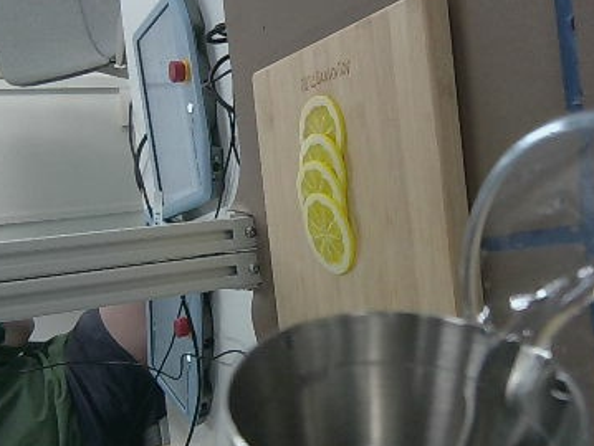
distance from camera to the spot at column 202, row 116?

99.8 cm

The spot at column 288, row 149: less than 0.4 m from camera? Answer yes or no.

no

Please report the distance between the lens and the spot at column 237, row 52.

70.1 cm

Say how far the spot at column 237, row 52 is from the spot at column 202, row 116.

30.5 cm

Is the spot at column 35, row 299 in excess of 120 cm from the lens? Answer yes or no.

no

